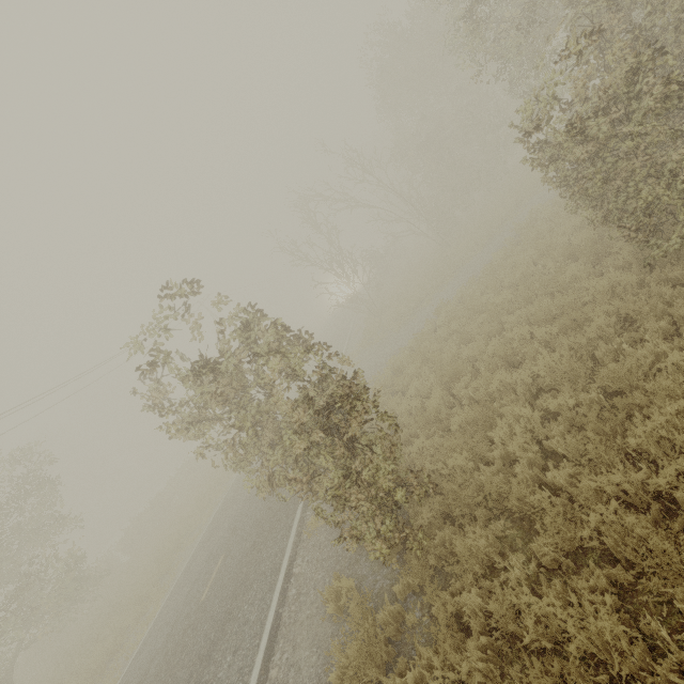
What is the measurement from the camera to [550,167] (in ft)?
23.0

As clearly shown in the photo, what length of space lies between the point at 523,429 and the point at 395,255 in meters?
32.1

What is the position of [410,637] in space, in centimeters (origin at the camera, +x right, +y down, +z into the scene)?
(99, 425, 492)

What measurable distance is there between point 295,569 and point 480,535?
5.04 metres

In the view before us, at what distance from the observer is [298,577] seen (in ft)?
25.7

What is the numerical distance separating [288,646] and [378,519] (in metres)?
3.48

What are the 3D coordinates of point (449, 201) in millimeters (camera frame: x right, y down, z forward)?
(8283, -10838, 26375)

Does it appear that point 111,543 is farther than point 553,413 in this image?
Yes

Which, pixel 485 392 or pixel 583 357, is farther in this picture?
pixel 485 392

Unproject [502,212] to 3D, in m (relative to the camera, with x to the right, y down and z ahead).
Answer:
(9.27, -7.48, 19.70)

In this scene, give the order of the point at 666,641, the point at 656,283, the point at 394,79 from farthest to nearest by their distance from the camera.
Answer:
1. the point at 394,79
2. the point at 656,283
3. the point at 666,641

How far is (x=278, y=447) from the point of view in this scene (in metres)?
7.35

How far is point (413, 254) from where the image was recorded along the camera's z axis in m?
32.7

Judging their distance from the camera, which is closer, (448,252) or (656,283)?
(656,283)

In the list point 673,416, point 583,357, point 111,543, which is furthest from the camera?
point 111,543

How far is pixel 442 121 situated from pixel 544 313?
2306cm

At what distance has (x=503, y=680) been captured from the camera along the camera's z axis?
3916 millimetres

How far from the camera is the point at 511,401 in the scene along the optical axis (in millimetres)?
7066

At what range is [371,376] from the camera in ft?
49.5

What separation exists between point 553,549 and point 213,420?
7381mm

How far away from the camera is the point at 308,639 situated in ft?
20.5

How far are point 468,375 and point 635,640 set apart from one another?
595cm
